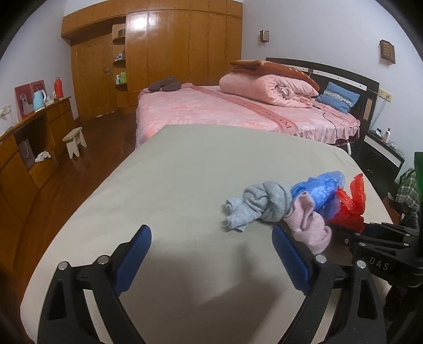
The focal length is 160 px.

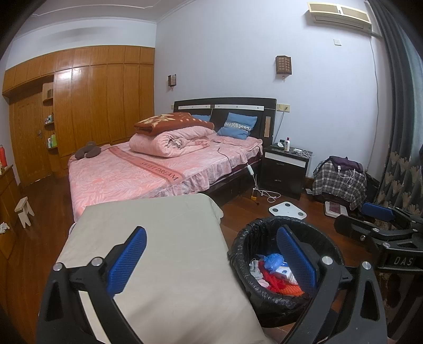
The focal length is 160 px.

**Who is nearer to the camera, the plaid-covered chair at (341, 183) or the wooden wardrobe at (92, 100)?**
The plaid-covered chair is closest.

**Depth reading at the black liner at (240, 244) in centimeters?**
Somewhere near 39.2 cm.

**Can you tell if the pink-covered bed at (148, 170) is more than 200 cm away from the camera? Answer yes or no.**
no

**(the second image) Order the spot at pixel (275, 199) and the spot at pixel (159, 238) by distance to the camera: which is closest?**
It's the spot at pixel (159, 238).

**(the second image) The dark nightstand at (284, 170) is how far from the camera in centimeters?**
About 153.5 cm.

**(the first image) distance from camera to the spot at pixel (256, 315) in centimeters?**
It's 9.9 cm away.

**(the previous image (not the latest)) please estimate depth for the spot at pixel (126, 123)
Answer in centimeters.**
About 211.8 cm.

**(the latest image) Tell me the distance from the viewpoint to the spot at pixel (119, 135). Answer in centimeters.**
290.9 cm, roughly.

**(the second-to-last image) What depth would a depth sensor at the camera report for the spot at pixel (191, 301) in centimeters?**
Depth: 11.0 cm.

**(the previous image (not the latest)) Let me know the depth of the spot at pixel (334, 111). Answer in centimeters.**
111.3 cm or so.

